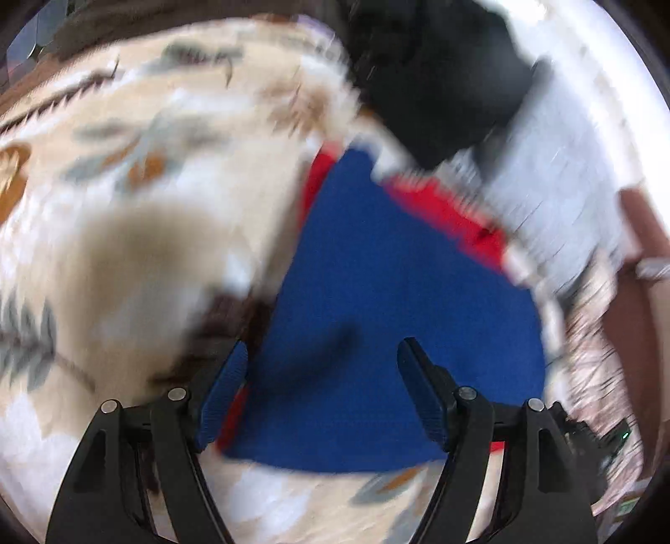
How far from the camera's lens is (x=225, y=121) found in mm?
192

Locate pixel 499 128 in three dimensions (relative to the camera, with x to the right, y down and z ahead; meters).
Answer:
(0.297, -0.244, 0.304)

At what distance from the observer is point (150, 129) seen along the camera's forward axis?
0.524ft

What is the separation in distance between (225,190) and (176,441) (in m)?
0.157

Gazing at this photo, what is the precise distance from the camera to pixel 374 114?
328 mm

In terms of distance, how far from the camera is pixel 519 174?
302mm

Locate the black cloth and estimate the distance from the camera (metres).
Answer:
(435, 84), 0.258 metres

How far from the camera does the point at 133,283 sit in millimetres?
112

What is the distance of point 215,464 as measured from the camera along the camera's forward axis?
10.1 cm

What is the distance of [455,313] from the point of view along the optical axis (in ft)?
0.669

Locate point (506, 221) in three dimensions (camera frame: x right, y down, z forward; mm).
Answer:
(326, -93, 366)

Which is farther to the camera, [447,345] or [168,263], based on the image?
[447,345]

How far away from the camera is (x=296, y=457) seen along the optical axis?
11.6 cm

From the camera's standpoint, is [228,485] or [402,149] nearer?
[228,485]

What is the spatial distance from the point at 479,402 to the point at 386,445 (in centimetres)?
9.8

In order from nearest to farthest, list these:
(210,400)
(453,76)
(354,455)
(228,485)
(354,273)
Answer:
(210,400), (228,485), (354,455), (354,273), (453,76)

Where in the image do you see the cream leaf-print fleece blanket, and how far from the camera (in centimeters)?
(125, 176), 13.6 centimeters

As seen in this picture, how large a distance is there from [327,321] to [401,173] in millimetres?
220

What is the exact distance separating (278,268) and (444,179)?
0.301 metres
